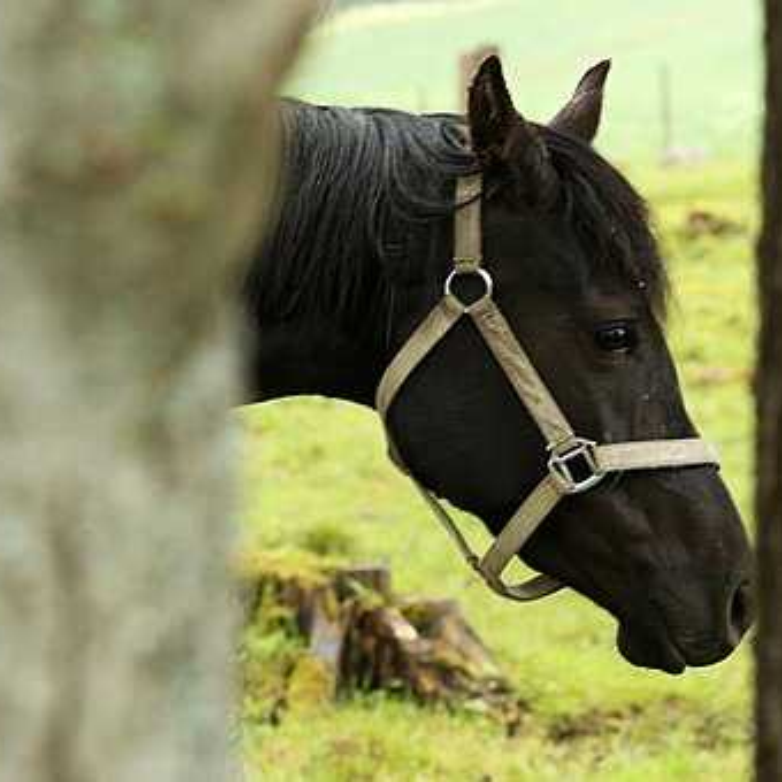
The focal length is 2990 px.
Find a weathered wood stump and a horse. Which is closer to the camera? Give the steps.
Weathered wood stump: pixel (376, 638), depth ≈ 473.1 cm
Horse: pixel (555, 311), depth ≈ 306.3 cm
Comparison: 306.3 < 473.1
Answer: horse
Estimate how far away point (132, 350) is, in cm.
162.6
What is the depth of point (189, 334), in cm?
164.1
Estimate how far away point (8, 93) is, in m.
1.590
